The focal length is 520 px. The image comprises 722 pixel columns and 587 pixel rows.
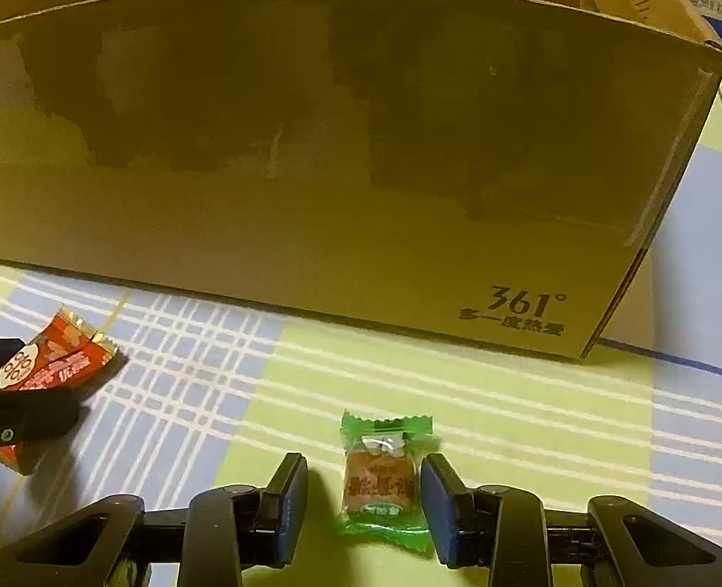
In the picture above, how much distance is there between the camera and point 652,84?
94 millimetres

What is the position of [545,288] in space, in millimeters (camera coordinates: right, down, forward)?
(56, -2, 155)

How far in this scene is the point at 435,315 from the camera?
7.05 inches

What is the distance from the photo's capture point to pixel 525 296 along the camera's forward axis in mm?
160

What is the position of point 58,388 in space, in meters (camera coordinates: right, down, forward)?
(-0.110, 0.033, 0.168)

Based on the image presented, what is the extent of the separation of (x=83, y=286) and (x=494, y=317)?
6.86 inches

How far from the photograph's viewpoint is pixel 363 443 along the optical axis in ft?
0.462

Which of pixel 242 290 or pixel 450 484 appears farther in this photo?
pixel 242 290

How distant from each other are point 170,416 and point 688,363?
199 millimetres

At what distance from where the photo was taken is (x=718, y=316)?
194mm

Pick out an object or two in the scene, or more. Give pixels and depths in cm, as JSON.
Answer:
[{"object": "green candy", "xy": [381, 478], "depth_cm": 13.6}, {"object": "plaid tablecloth", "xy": [720, 453], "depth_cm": 15.7}]

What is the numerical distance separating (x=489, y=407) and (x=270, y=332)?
85mm

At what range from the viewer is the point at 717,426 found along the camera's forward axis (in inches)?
6.44

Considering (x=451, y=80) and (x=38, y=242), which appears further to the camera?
(x=38, y=242)

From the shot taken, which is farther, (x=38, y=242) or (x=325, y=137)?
(x=38, y=242)

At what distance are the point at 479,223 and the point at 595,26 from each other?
0.211ft

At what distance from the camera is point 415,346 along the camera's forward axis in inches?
7.49

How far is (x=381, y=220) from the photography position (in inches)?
5.92
